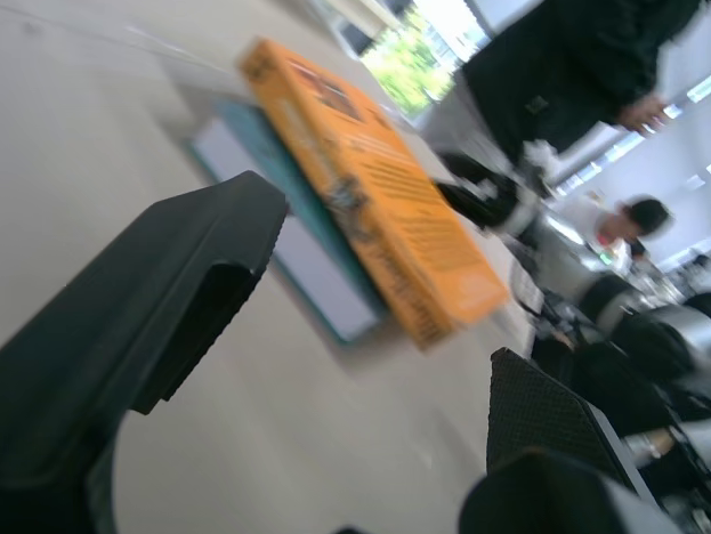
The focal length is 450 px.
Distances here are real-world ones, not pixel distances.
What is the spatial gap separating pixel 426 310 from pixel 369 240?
0.049 meters

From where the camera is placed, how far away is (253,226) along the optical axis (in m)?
0.074

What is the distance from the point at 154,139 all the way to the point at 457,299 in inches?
7.22

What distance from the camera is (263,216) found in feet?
0.253

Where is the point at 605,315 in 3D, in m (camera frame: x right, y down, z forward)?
(0.231, 0.045, 0.410)

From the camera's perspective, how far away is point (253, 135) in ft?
0.832

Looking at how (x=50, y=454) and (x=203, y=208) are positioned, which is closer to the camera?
(x=50, y=454)

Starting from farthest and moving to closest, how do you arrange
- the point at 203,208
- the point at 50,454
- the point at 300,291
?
1. the point at 300,291
2. the point at 203,208
3. the point at 50,454

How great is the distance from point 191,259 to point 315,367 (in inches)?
6.37

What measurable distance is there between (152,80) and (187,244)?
23.6 cm

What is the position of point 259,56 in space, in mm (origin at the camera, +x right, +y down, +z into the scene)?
(-55, -121, 258)

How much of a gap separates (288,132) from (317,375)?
138mm

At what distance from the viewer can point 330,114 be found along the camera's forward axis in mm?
269

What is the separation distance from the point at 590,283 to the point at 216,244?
0.454m

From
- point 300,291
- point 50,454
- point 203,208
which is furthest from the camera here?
point 300,291

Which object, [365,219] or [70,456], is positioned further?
[365,219]

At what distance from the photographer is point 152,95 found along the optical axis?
0.812 ft

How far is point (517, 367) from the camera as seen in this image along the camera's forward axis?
3.86 inches

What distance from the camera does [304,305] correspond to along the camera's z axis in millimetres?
235

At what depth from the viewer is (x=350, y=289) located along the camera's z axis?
0.240 meters

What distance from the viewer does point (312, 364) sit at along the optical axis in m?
0.215

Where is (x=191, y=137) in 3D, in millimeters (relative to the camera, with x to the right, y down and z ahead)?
(-91, -72, 251)
